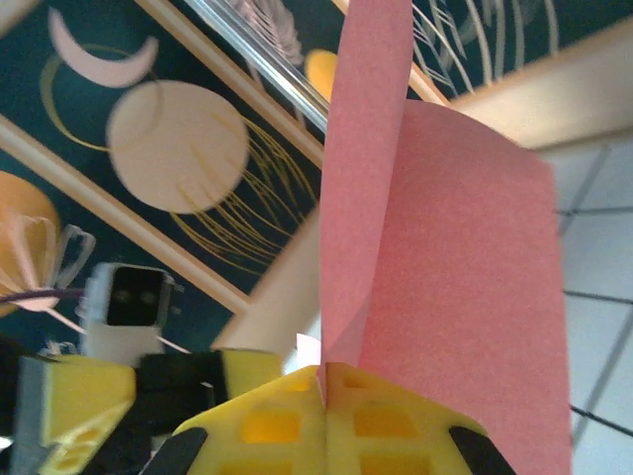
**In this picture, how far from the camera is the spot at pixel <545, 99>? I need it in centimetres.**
Its depth is about 49 cm.

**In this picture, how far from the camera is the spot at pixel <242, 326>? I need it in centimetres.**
About 78 cm from the camera.

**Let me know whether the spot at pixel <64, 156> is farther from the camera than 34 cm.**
yes

